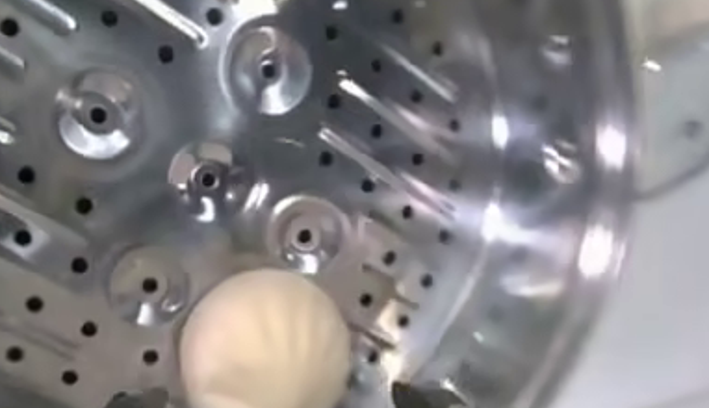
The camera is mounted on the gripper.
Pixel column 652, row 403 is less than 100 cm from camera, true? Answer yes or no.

yes

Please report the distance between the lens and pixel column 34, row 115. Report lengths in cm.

~22.6 cm

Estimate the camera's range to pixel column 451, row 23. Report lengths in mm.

~290 mm

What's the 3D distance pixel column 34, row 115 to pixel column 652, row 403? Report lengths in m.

~0.611 m

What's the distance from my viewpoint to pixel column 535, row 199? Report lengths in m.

~0.287 m

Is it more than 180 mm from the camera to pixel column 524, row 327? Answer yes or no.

yes

